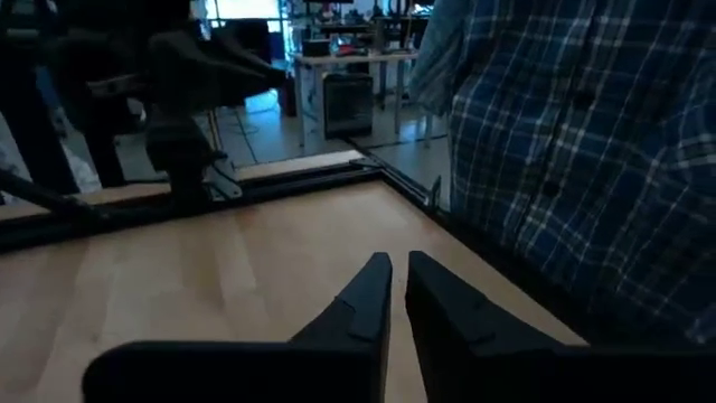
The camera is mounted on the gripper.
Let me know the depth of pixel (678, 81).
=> 12.3in
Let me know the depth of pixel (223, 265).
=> 19.5in
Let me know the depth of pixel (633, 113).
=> 13.6in
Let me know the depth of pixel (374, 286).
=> 3.1in
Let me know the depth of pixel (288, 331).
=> 15.7in
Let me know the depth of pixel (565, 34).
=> 14.6in
